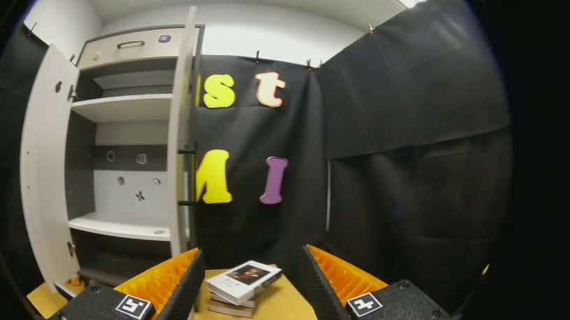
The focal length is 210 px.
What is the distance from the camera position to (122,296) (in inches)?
1.98

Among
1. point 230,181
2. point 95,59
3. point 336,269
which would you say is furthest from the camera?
point 230,181

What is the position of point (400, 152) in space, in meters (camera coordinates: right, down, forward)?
(0.560, -0.057, 0.886)

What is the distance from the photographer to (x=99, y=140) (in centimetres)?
65.4

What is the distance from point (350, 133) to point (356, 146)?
0.092 m

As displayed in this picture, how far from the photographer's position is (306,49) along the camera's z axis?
1.393m

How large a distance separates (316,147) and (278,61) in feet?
2.264

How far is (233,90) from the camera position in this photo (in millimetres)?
1116

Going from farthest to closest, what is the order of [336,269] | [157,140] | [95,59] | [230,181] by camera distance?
[230,181] → [157,140] → [95,59] → [336,269]

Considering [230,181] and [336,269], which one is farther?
[230,181]

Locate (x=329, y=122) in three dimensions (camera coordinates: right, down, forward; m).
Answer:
(0.293, -0.271, 1.308)

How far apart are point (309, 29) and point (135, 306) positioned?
6.477 feet

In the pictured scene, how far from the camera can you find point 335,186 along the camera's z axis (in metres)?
1.249

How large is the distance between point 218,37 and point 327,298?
1555mm

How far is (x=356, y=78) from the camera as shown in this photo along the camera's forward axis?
3.556ft

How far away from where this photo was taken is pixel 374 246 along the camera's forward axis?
952 millimetres

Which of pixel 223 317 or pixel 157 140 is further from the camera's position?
pixel 157 140

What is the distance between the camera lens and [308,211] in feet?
4.056

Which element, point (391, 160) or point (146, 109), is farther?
point (391, 160)

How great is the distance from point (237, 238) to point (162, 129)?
0.751m

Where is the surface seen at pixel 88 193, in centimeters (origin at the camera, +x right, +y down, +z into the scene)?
(-85.9, 14.9, 60.4)

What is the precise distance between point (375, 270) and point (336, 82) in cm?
127.0

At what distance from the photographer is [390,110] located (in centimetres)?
91.1
